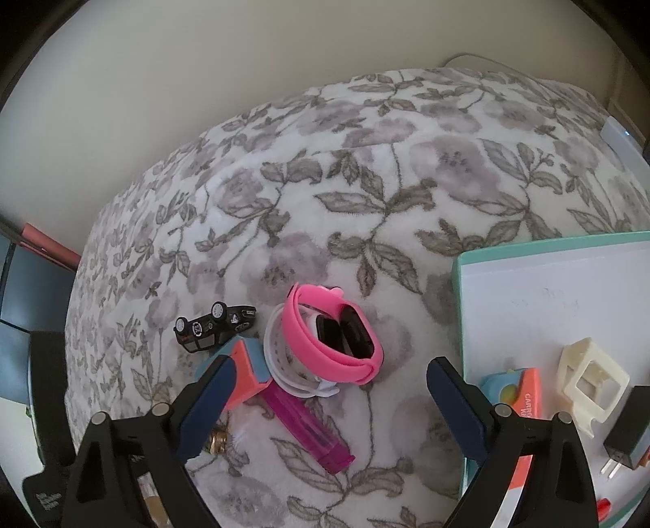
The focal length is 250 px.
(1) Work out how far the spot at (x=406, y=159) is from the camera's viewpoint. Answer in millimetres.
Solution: Relative to the camera, the spot at (x=406, y=159) sits at a depth of 182 mm.
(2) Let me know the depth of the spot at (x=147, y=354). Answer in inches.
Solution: The spot at (x=147, y=354) sits 9 in from the camera.
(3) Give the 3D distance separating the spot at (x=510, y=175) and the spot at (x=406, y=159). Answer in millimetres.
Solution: Straight-line distance, the spot at (x=510, y=175) to the spot at (x=406, y=159): 90 mm.
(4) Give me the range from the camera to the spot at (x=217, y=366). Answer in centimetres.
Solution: Looking through the camera, the spot at (x=217, y=366) is about 9 cm away.
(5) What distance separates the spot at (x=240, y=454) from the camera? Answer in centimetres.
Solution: The estimated depth of the spot at (x=240, y=454) from the camera is 15 cm.
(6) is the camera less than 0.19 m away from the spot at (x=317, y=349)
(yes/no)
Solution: yes
